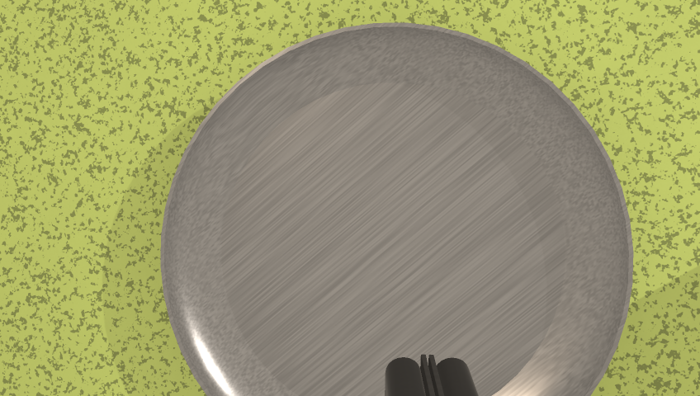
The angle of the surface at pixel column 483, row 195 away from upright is 90 degrees.
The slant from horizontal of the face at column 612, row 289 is 47 degrees.
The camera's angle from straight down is 7 degrees.
